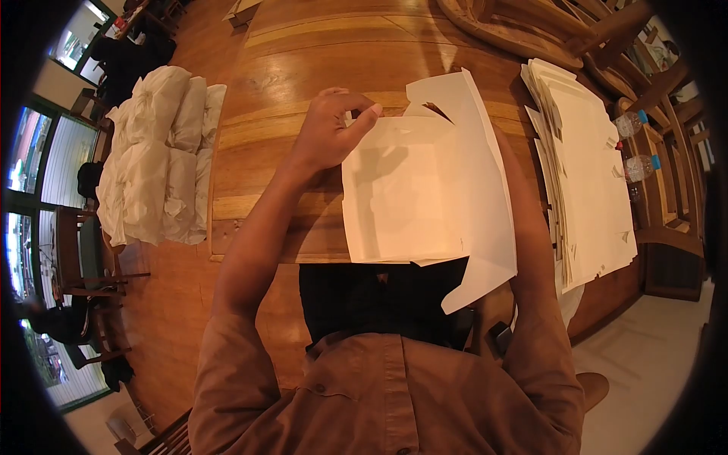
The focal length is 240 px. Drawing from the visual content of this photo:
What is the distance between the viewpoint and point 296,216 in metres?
0.338

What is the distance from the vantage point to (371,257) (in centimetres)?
32.8

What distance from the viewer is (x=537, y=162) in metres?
0.320

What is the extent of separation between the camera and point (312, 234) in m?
0.333

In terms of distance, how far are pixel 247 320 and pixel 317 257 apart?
13.8cm

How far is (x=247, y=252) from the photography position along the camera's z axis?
273mm

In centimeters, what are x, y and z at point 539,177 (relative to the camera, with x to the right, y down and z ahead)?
(30.7, -8.3, 32.1)

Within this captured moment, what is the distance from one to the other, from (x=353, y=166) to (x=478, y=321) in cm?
57.9

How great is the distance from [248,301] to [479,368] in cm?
32.0

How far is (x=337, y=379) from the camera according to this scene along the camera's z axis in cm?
25.7

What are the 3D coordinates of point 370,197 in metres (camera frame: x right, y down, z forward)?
(0.007, -0.040, 0.336)

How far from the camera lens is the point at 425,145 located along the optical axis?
1.085 feet

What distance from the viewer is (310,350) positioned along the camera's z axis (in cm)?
48.3

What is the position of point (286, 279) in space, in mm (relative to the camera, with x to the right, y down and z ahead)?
(-398, 278, 1126)

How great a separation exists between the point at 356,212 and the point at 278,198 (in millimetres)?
112

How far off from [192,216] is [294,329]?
2.852 ft

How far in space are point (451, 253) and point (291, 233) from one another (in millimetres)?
235

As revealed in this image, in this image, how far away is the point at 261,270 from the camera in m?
0.293
